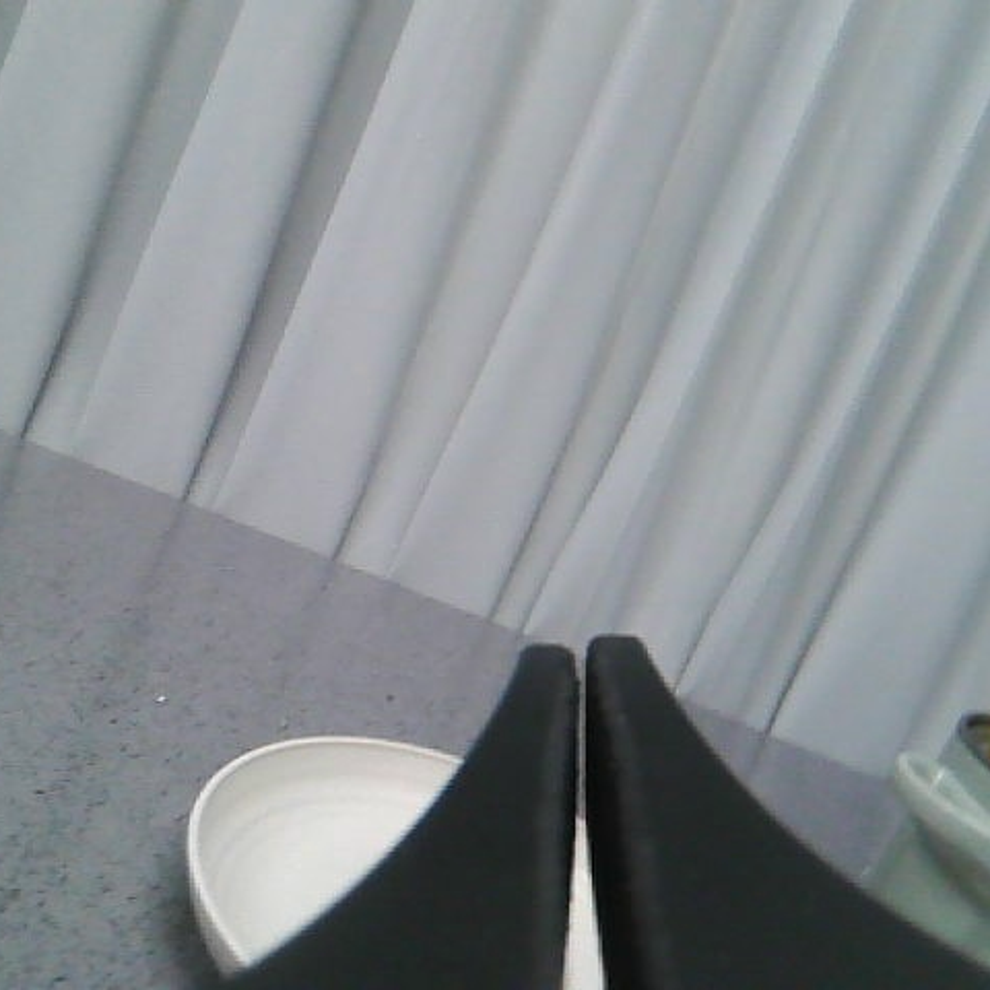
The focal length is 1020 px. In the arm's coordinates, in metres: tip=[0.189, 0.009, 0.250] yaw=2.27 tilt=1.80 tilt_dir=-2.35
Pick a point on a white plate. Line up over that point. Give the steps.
White plate: at (298, 815)
Spot straight below the gripper: below the picture
Gap right in the picture ≈ -0.036 m
Gap up in the picture ≈ 0.259 m
Picture right, in the arm's axes = (cos(yaw), sin(yaw)) = (cos(2.27), sin(2.27)) = (-0.644, 0.765)
Picture up, in the arm's axes = (-sin(yaw), cos(yaw)) = (-0.765, -0.644)
Move = gap right × picture right + gap up × picture up = -0.036 × (-0.644, 0.765) + 0.259 × (-0.765, -0.644) = (-0.175, -0.194) m
New position = tip + move = (0.189, 0.009) + (-0.175, -0.194) = (0.014, -0.185) m
Distance to move = √((-0.175)² + (-0.194)²) = 0.261 m
Already lined up (within 0.02 m)? 0.261 ≥ 0.02, so no
